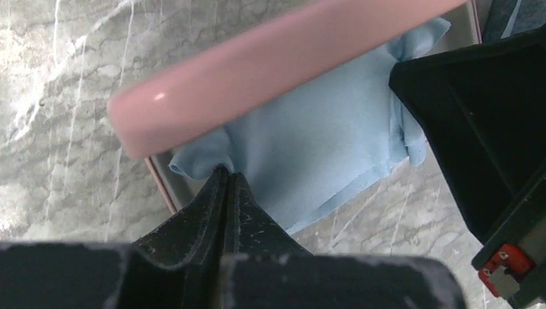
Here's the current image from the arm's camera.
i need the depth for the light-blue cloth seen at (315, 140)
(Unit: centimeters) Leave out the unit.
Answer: 16.9
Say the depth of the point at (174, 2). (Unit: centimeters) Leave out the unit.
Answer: 14.4
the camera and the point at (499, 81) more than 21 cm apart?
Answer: no
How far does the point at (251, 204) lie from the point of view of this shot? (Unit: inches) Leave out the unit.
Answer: 4.2
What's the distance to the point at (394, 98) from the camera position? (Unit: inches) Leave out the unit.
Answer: 7.0
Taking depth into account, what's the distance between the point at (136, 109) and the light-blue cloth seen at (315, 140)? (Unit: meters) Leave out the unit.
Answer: 0.104
